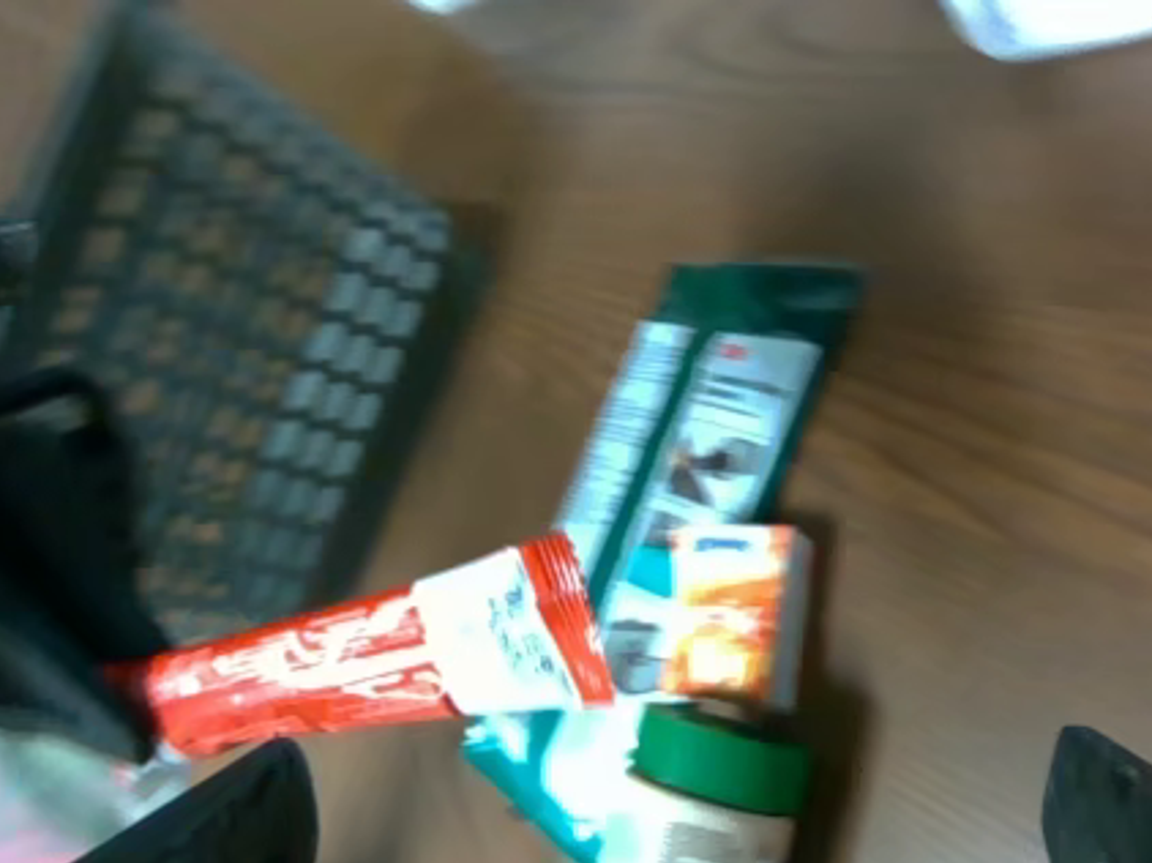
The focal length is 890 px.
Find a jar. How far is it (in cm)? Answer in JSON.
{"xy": [711, 793], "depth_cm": 30.6}
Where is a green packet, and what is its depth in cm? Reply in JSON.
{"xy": [692, 441], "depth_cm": 43.3}
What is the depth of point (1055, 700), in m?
0.29
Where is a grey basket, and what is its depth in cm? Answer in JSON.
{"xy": [255, 282], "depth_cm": 55.3}
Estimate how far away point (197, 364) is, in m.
0.55
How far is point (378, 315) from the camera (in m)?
0.61
